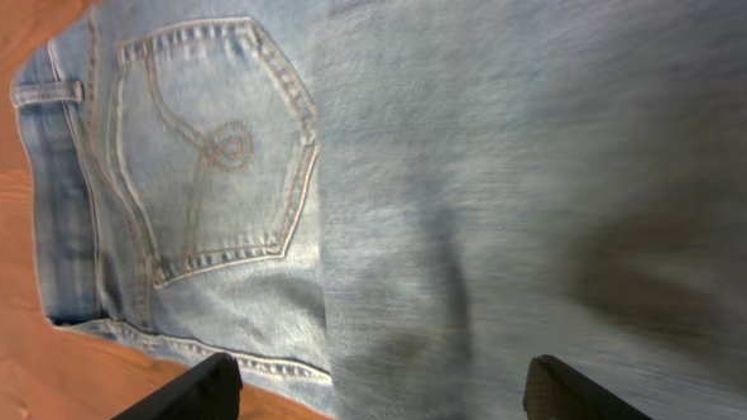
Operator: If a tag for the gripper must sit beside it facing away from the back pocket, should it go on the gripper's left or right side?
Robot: right
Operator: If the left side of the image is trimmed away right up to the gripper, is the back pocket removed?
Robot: yes
